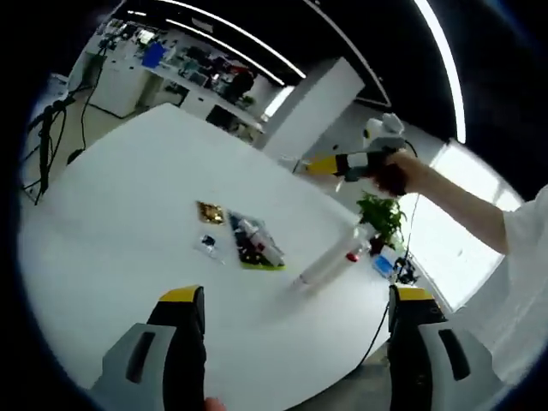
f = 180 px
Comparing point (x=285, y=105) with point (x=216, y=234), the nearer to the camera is point (x=216, y=234).
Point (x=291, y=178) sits 1145 mm from the camera.
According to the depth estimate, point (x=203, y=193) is 396 mm from the camera.
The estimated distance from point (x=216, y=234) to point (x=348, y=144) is 3272 mm.
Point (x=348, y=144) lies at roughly 3087 mm from the camera.
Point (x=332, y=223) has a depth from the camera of 975 mm.
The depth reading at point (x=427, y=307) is 68 mm.
